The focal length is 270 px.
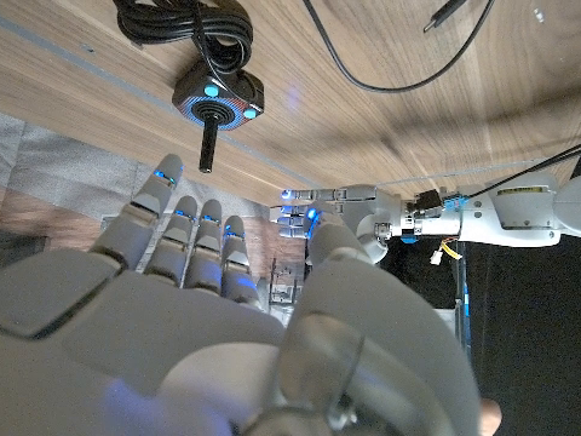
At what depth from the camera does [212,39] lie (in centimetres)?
24.9

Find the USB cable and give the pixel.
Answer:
(372,89)

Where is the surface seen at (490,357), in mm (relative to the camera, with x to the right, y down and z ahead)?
(1045, 687, 1566)

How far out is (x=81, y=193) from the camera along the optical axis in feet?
1.701

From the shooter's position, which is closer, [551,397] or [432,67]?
[432,67]

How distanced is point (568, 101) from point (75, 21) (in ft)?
1.874

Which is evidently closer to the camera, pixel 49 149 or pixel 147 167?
pixel 49 149

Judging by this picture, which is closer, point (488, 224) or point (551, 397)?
point (488, 224)

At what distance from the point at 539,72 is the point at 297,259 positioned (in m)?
0.928

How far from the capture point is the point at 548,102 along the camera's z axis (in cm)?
38.2

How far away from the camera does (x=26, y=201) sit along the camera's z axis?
443 millimetres

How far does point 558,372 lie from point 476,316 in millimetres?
347

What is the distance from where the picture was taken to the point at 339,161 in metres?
0.570

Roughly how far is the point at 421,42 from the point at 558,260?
67.11 inches

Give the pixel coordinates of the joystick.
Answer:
(218,99)

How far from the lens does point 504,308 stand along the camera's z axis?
157.0cm

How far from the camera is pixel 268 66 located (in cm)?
31.6

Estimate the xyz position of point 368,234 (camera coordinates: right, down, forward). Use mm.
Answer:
(125, 25, 462)

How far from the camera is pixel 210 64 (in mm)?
238
